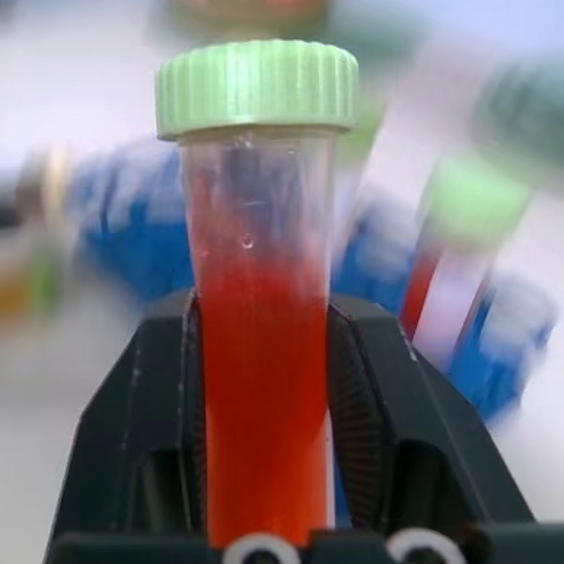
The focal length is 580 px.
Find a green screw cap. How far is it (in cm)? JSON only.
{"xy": [252, 83], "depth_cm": 8.1}
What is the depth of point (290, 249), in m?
0.091
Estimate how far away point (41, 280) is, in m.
0.318
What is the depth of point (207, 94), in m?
0.083
